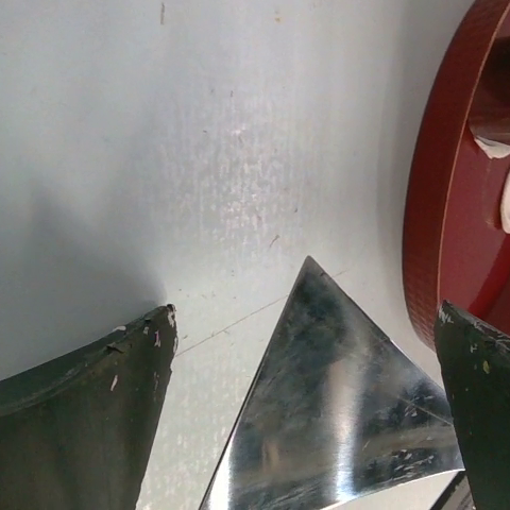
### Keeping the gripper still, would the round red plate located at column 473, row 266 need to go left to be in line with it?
Yes.

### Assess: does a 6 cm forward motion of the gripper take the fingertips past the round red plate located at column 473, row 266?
No.

